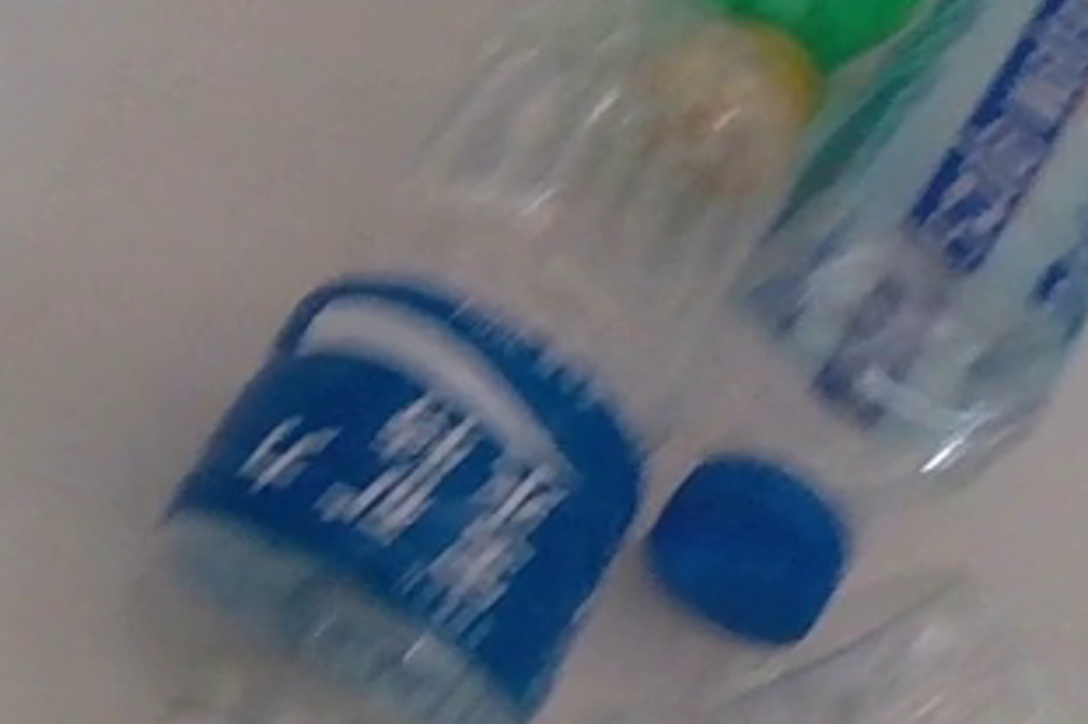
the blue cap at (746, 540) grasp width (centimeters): 3.1
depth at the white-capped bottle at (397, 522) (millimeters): 180
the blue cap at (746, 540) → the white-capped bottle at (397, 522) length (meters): 0.070
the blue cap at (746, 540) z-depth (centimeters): 22.4
